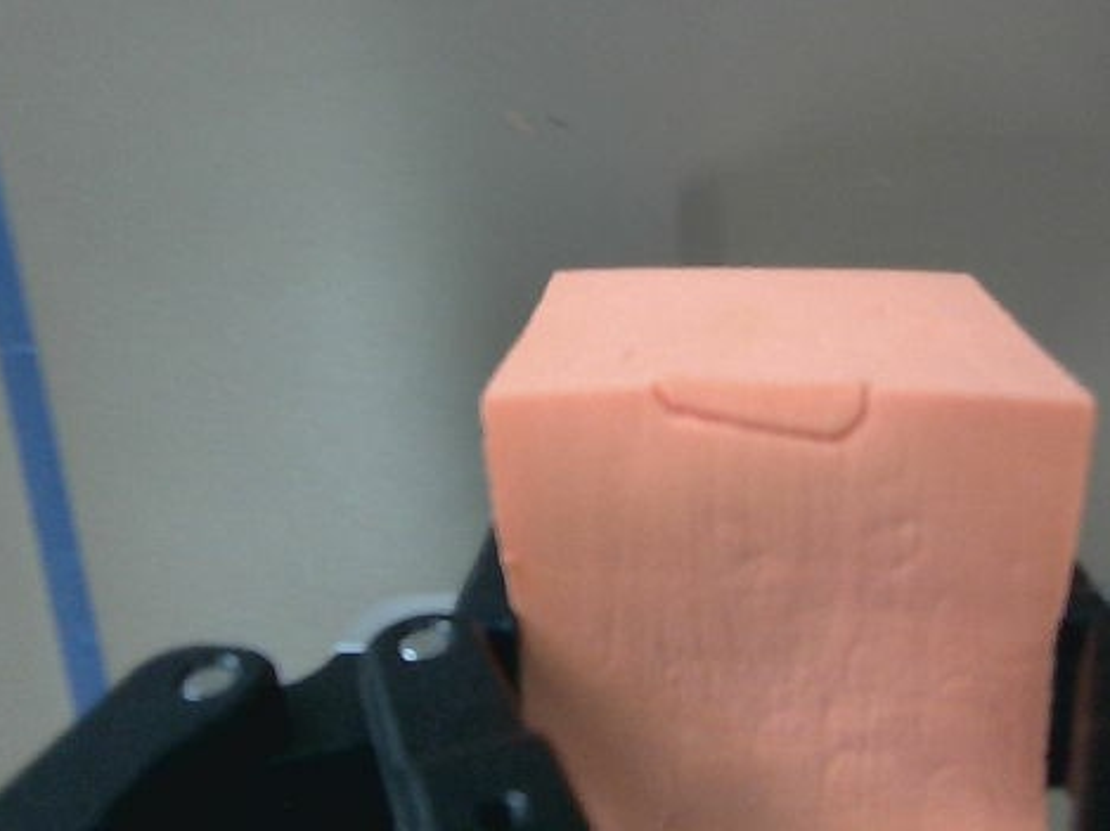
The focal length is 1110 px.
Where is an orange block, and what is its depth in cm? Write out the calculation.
Location: (786, 488)
Edges: (500, 550), (1073, 550)
Span in pixels = 1073 - 500 = 573 px
Physical span ~ 5.7 cm
Distance from the camera = focal length * physical span / span in pixels = 1110 * 5.7 / 573 = 11.0 cm
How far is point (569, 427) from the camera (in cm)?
11.1
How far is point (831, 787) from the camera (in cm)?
11.6
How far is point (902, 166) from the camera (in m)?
0.183
